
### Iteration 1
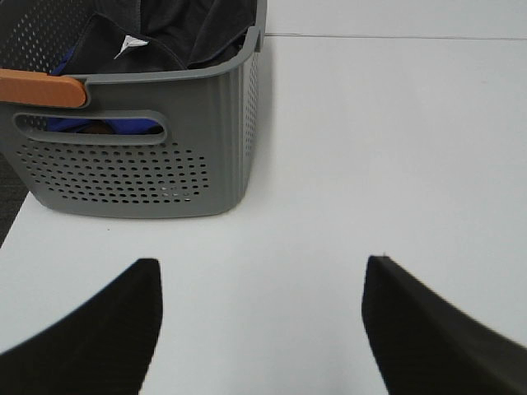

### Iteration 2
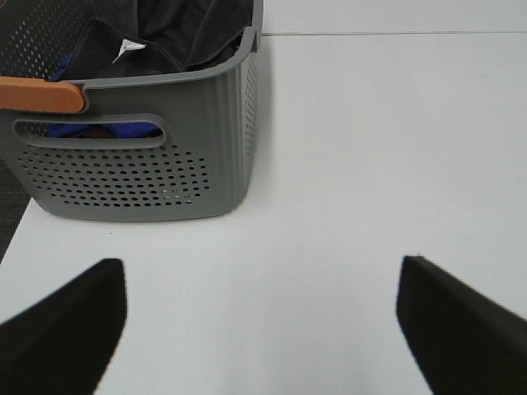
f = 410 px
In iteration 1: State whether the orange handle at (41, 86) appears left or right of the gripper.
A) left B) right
A) left
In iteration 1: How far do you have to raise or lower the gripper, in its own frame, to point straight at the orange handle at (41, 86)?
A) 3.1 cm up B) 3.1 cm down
A) 3.1 cm up
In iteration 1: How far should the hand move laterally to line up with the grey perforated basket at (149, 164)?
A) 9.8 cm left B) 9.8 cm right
A) 9.8 cm left
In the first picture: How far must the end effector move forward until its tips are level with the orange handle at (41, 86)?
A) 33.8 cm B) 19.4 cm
B) 19.4 cm
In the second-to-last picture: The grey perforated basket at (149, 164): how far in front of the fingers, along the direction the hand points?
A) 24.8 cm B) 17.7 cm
A) 24.8 cm
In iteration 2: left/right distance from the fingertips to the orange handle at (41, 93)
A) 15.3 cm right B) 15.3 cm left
B) 15.3 cm left
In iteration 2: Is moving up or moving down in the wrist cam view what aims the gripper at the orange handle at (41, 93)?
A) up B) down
A) up
